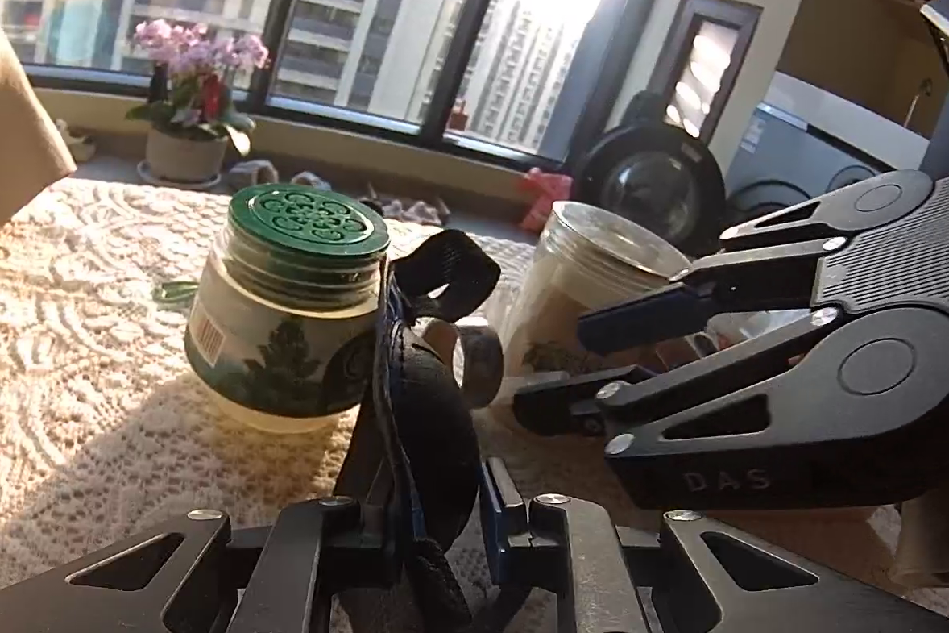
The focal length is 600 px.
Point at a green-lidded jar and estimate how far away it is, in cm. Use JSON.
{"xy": [286, 300], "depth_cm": 21.2}
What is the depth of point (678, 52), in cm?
206.0
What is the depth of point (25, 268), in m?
0.27
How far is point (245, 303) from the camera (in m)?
0.21
